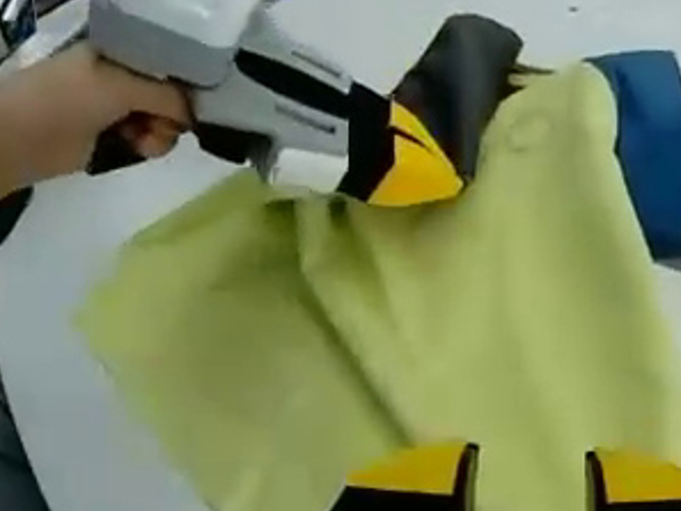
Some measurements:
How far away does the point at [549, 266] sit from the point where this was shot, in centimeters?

20.2 centimeters, roughly.

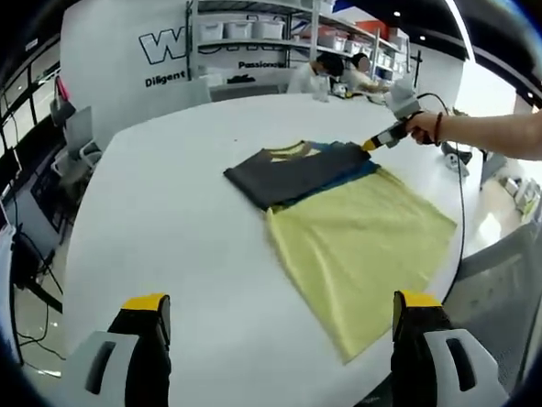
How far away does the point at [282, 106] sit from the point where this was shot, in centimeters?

83.6 centimeters, roughly.

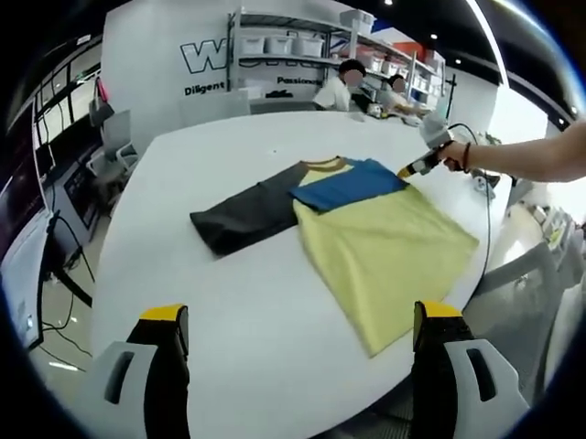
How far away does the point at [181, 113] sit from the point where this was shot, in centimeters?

87.2 centimeters, roughly.

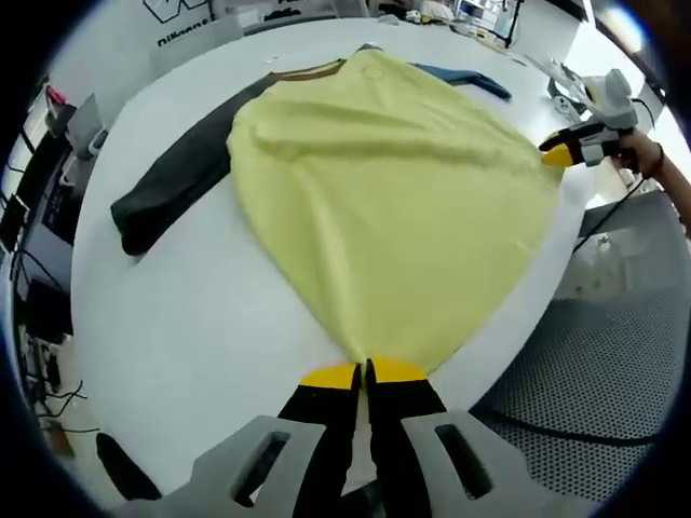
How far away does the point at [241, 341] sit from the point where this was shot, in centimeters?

12.8 centimeters, roughly.

